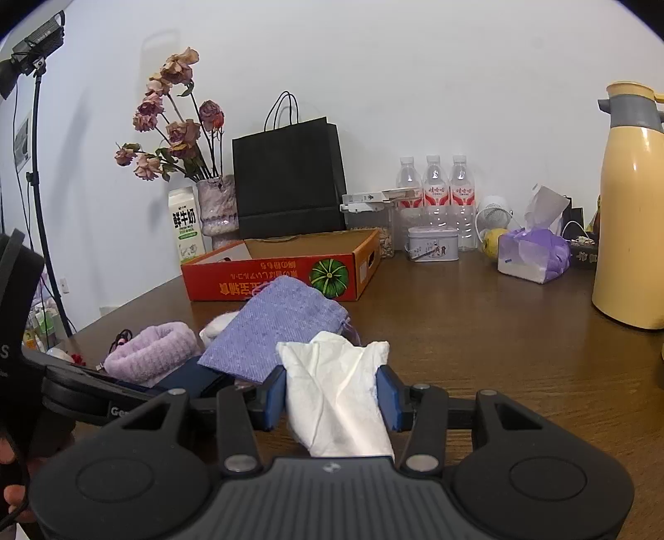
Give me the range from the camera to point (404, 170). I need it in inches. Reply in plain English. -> Seen from the camera, point (404, 170) lies at a depth of 25.6 inches.
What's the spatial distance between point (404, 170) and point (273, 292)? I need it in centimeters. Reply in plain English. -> The estimated distance from point (273, 292) to point (404, 170) is 50.7 centimeters.
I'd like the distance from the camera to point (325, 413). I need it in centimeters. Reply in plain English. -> Point (325, 413) appears at a camera distance of 11.8 centimeters.
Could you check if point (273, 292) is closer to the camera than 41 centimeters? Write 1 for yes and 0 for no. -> 1
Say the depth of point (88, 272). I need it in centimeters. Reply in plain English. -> Measured from the camera, point (88, 272) is 110.6 centimeters away.
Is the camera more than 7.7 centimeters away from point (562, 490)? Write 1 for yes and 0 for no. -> 0
